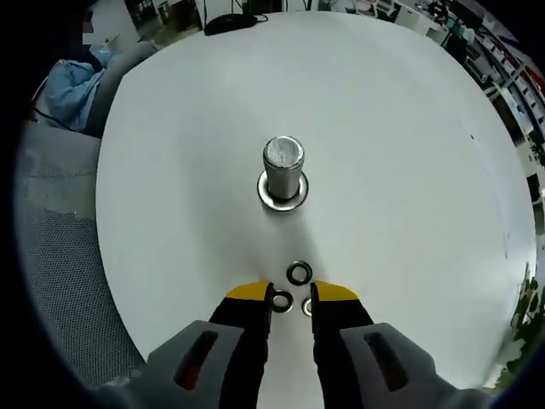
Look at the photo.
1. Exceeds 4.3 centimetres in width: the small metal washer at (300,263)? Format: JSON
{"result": false}
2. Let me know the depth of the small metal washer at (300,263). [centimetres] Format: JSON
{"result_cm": 12.7}
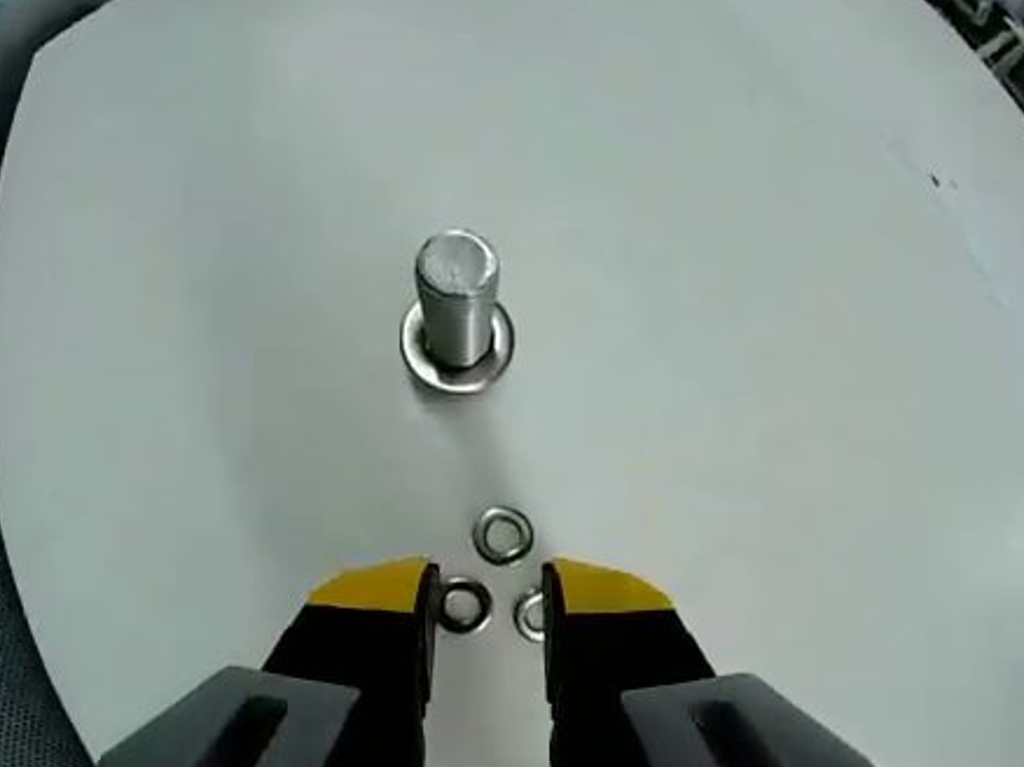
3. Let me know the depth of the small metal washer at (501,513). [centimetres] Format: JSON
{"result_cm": 15.2}
